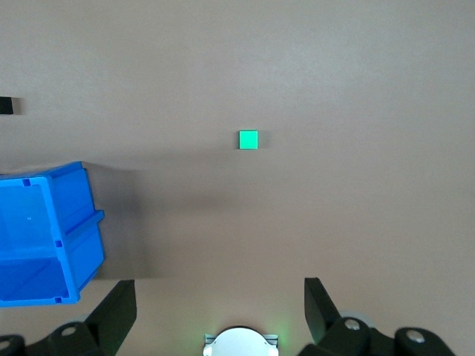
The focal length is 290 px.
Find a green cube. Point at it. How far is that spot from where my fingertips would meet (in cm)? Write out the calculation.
Where the fingertips would meet: pixel (220, 283), depth ≈ 16.4 cm
Green cube: pixel (249, 136), depth ≈ 55.7 cm
Forward = object depth - fingertip depth = 55.7 - 16.4 = 39.3 cm
Right of the fingertips ≈ 3.1 cm
Down from the fingertips ≈ -14.2 cm
Total distance = √(forward² + right² + down²) = √(39.3² + 3.1² + (-14.2)²) = 41.9 cm
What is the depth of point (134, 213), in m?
0.65
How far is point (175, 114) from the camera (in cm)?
58.5
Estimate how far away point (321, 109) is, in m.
0.57
